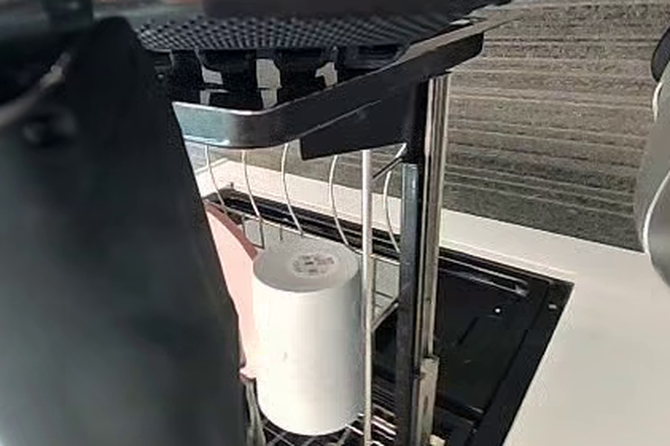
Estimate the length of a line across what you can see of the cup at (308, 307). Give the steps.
Physical size: about 13.5 cm
Endpoints: (307, 236), (311, 435)
Apparent size = sqrt((311 - 307)^2 + (435 - 236)^2) = 199 px
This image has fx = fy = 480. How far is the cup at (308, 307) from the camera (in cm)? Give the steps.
Depth = focal length * physical size / apparent size = 480 * 13.5 / 199 = 32.6 cm
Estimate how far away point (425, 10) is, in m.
0.07
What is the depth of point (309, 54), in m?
0.11
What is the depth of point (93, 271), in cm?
5.3
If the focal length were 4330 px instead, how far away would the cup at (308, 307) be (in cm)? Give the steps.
Depth = focal length * physical size / apparent size = 4330 * 13.5 / 199 = 293.7 cm
